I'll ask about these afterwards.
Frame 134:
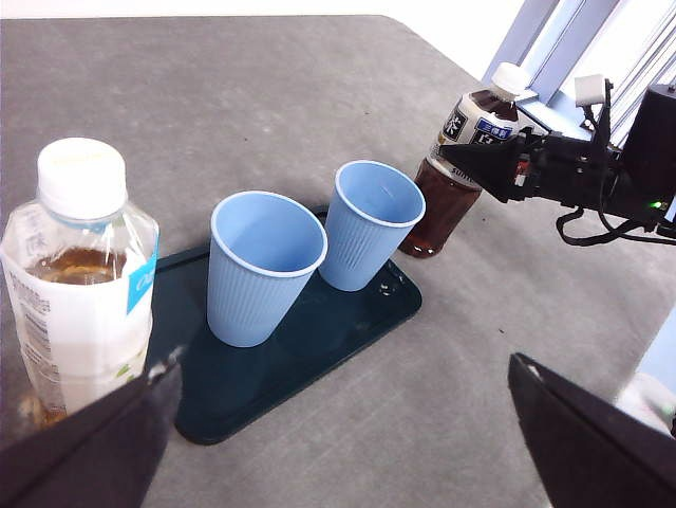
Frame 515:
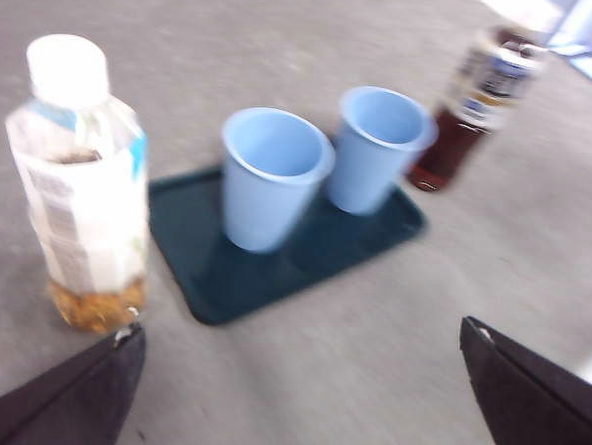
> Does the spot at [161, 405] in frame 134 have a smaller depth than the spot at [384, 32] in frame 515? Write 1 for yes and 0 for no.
1
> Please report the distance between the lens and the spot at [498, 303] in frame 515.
455 mm
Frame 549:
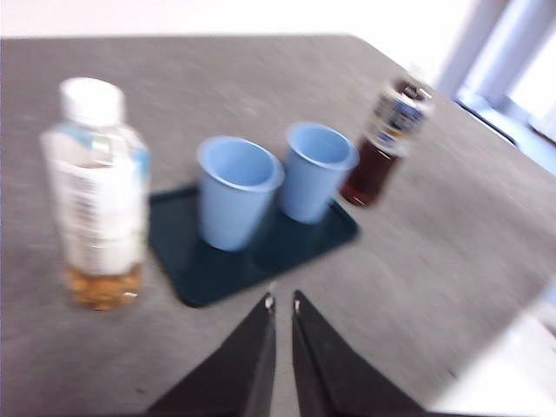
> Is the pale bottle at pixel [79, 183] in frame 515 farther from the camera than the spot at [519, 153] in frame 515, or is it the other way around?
the spot at [519, 153] in frame 515
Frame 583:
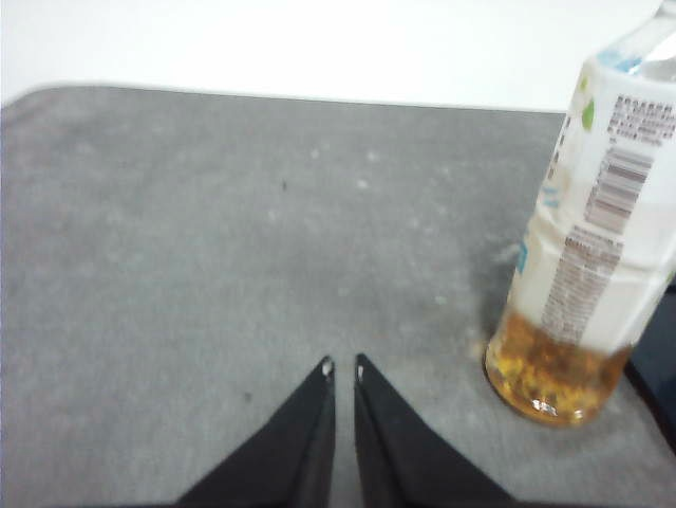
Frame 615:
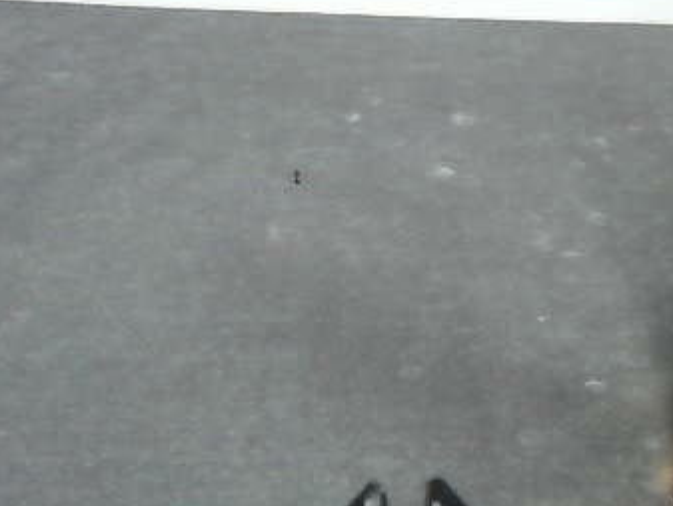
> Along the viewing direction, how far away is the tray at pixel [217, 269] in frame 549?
441 mm
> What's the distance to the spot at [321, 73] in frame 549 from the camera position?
908 mm
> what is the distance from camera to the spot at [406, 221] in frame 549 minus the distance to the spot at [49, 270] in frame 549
219 mm
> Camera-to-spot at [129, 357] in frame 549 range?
353 mm
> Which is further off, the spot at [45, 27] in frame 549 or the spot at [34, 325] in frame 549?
the spot at [45, 27] in frame 549
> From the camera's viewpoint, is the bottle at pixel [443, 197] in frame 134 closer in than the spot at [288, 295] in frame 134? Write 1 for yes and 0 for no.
0
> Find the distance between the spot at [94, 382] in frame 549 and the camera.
331 mm
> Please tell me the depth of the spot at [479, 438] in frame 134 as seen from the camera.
422 mm
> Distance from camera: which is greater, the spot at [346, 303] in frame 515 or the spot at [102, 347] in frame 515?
the spot at [346, 303] in frame 515
